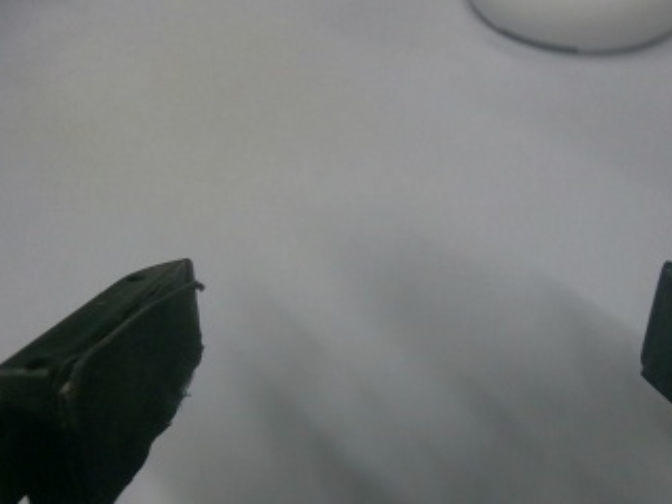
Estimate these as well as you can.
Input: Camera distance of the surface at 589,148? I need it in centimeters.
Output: I'd estimate 17.4 centimeters.
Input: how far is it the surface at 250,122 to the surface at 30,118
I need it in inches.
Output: approx 4.3 inches
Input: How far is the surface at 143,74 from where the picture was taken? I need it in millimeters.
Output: The camera is 238 millimeters from the surface at 143,74.
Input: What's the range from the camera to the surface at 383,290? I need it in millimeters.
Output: I'd say 149 millimeters.
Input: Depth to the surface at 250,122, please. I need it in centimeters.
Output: I'd say 20.7 centimeters.
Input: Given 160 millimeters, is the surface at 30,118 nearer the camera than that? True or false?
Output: False
